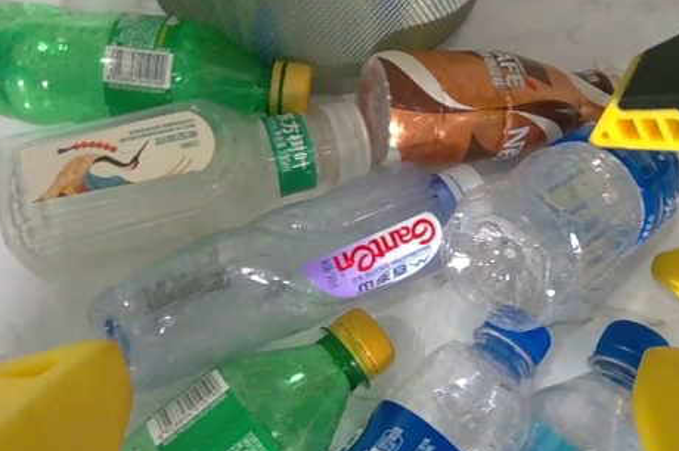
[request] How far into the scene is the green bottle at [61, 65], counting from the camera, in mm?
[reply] Relative to the camera, the green bottle at [61, 65] sits at a depth of 267 millimeters.
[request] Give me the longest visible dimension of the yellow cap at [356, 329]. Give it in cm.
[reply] At its longest, the yellow cap at [356, 329] measures roughly 2.9 centimeters.
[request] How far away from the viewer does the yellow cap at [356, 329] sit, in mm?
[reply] In this image, the depth of the yellow cap at [356, 329] is roughly 241 millimeters.
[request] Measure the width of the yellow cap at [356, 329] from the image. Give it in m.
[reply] The true width of the yellow cap at [356, 329] is 0.016 meters.
